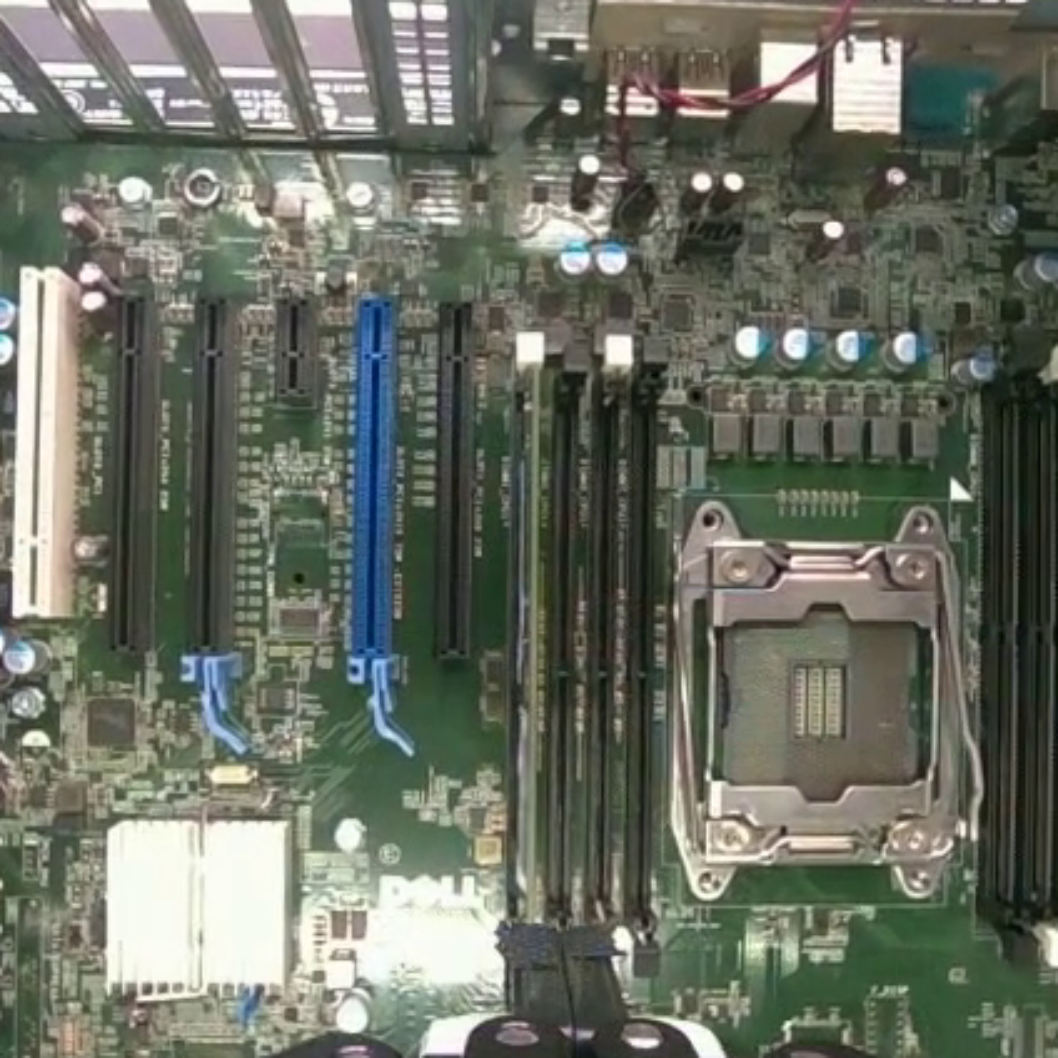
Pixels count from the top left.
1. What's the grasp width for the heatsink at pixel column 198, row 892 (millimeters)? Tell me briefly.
I'd put it at 45mm.
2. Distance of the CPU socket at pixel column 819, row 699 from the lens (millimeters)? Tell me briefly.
It's 257mm away.
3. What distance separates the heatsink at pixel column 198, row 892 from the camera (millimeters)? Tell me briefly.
Somewhere near 245mm.
